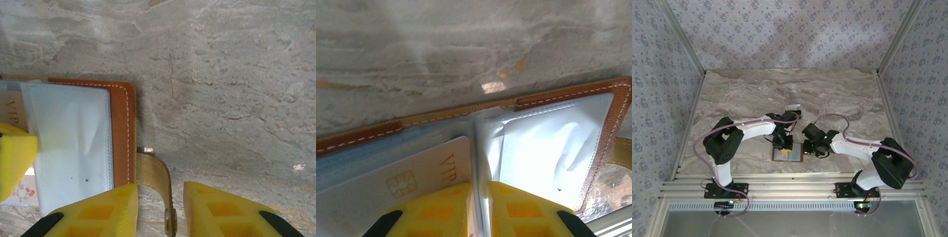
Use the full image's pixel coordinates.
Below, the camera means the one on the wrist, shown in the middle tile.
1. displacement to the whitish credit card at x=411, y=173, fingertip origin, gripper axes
left by 1.0 in / up by 0.9 in / back by 0.5 in
